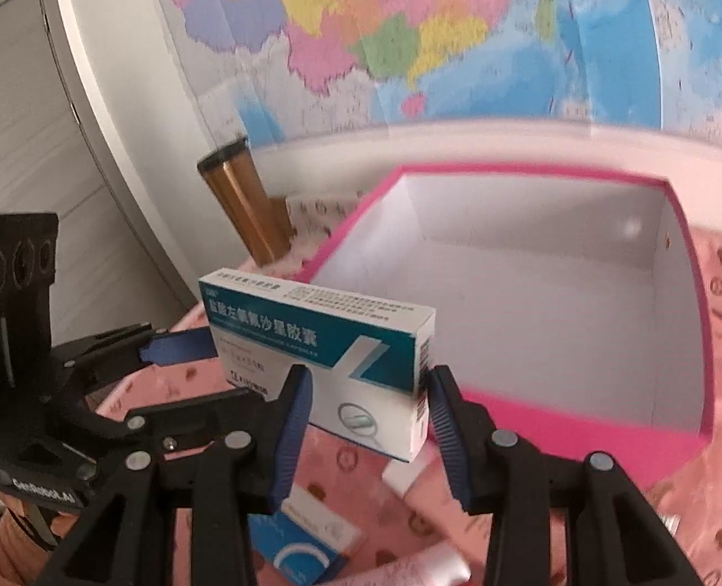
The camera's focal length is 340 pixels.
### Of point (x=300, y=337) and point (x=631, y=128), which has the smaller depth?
point (x=300, y=337)

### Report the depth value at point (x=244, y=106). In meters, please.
0.515

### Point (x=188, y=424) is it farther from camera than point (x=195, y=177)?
no

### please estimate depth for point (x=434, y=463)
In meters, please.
0.199

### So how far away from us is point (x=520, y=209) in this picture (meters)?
0.315

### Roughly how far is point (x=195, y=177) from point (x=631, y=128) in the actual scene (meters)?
0.944

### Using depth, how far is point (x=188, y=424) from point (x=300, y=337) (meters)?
0.053

